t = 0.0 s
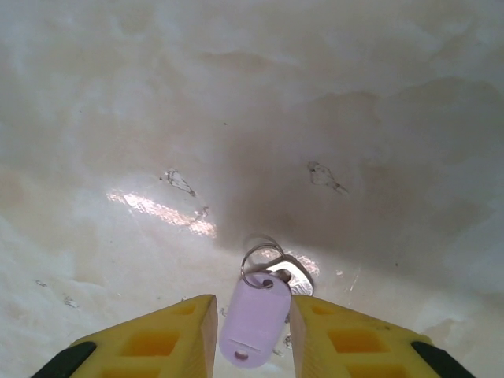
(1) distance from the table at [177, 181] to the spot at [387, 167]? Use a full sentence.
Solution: From the table at [177, 181] to the spot at [387, 167] it is 7.4 cm.
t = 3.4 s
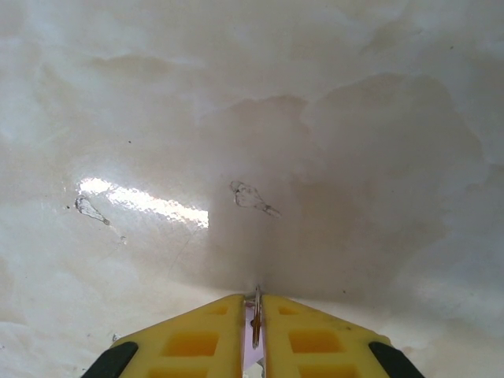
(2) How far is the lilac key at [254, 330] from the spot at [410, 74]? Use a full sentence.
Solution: As the crow flies, the lilac key at [254, 330] to the spot at [410, 74] is 8.8 cm.
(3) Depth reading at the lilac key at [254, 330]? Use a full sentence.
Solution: Measured from the camera, the lilac key at [254, 330] is 10.2 cm away.
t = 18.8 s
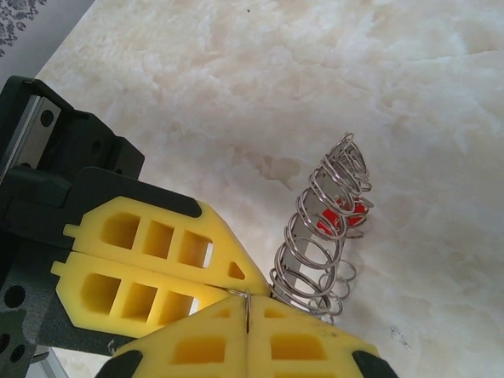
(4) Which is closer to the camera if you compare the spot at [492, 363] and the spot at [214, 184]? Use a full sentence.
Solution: Comparing the spot at [492, 363] and the spot at [214, 184], the smaller distance from the camera belongs to the spot at [492, 363].
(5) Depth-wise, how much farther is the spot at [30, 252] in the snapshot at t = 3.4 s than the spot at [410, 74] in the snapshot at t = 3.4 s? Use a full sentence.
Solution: The additional distance from the camera to the spot at [30, 252] in the snapshot at t = 3.4 s, beyond the spot at [410, 74] in the snapshot at t = 3.4 s, is 3.2 cm.
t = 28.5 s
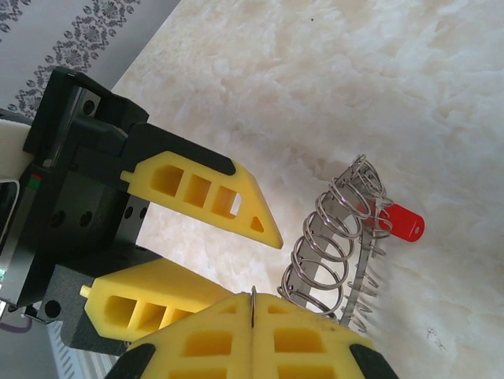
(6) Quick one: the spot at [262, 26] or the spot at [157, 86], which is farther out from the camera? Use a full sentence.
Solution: Between the spot at [157, 86] and the spot at [262, 26], the object deeper in the scene is the spot at [157, 86].
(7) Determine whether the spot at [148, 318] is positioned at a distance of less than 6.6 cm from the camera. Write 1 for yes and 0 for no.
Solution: 0
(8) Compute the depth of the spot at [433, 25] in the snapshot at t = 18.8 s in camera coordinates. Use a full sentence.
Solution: The distance from the camera to the spot at [433, 25] in the snapshot at t = 18.8 s is 29.9 cm.
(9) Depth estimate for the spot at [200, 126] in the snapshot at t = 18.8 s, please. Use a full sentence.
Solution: In camera coordinates, the spot at [200, 126] in the snapshot at t = 18.8 s has a depth of 37.0 cm.
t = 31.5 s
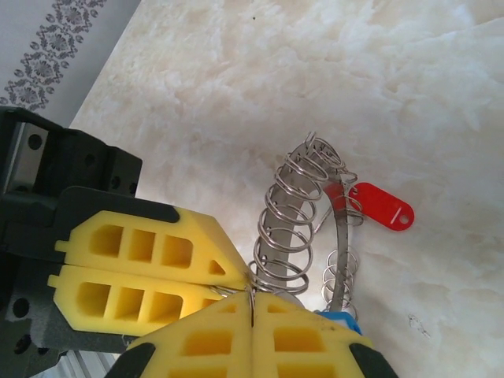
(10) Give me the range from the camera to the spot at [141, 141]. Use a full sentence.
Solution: The z-distance from the camera to the spot at [141, 141] is 45.2 cm.
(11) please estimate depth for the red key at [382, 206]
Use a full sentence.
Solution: The distance from the camera to the red key at [382, 206] comes out to 23.0 cm.
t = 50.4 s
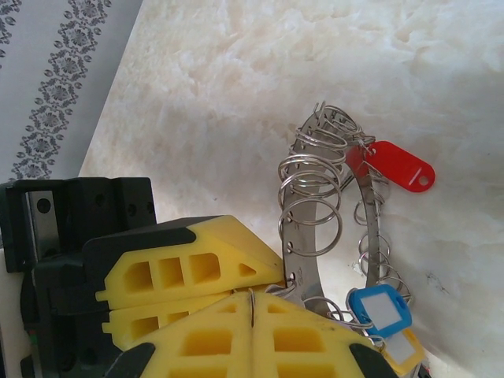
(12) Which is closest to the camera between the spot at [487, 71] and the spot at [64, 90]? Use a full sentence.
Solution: Of the spot at [64, 90] and the spot at [487, 71], the one nearer the lens is the spot at [487, 71].
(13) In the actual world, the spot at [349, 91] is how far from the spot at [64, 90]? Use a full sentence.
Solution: Measured point to point, the spot at [349, 91] and the spot at [64, 90] are 61.8 cm apart.
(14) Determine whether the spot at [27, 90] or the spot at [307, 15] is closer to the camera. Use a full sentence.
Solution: Comparing the spot at [27, 90] and the spot at [307, 15], the smaller distance from the camera belongs to the spot at [307, 15].
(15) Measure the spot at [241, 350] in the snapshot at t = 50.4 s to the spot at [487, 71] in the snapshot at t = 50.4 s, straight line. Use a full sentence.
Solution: The distance from the spot at [241, 350] in the snapshot at t = 50.4 s to the spot at [487, 71] in the snapshot at t = 50.4 s is 23.8 cm.
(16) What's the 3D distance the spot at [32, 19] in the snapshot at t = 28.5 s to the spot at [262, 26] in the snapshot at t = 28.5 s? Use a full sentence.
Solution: Measured in 3D, the distance from the spot at [32, 19] in the snapshot at t = 28.5 s to the spot at [262, 26] in the snapshot at t = 28.5 s is 42.3 cm.
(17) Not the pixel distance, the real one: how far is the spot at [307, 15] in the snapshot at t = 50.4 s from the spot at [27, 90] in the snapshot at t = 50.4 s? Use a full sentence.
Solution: As the crow flies, the spot at [307, 15] in the snapshot at t = 50.4 s to the spot at [27, 90] in the snapshot at t = 50.4 s is 57.5 cm.
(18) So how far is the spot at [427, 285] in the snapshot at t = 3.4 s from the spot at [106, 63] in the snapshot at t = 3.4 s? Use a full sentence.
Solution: As the crow flies, the spot at [427, 285] in the snapshot at t = 3.4 s to the spot at [106, 63] in the snapshot at t = 3.4 s is 11.2 cm.
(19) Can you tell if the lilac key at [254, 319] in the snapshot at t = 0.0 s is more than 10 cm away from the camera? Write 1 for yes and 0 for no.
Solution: 1
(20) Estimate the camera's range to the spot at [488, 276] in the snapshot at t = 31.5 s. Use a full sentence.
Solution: From the lens, the spot at [488, 276] in the snapshot at t = 31.5 s is about 19.0 cm away.
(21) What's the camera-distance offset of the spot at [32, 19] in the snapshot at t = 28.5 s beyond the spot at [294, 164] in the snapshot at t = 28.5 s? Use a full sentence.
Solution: The depth of the spot at [32, 19] in the snapshot at t = 28.5 s exceeds that of the spot at [294, 164] in the snapshot at t = 28.5 s by 21.4 cm.
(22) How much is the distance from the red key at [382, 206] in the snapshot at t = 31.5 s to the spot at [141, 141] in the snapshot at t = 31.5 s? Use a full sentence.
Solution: The direct distance between the red key at [382, 206] in the snapshot at t = 31.5 s and the spot at [141, 141] in the snapshot at t = 31.5 s works out to 35.1 cm.
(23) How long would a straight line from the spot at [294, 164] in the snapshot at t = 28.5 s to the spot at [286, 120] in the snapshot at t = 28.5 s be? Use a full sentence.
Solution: The Euclidean distance from the spot at [294, 164] in the snapshot at t = 28.5 s to the spot at [286, 120] in the snapshot at t = 28.5 s measures 6.0 cm.
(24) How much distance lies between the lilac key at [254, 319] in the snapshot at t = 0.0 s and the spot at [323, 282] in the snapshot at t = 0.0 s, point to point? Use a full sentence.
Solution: The estimated distance from the spot at [323, 282] in the snapshot at t = 0.0 s to the lilac key at [254, 319] in the snapshot at t = 0.0 s is 3.3 cm.
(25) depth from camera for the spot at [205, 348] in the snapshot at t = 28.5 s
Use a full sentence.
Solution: Relative to the camera, the spot at [205, 348] in the snapshot at t = 28.5 s sits at a depth of 7.1 cm.
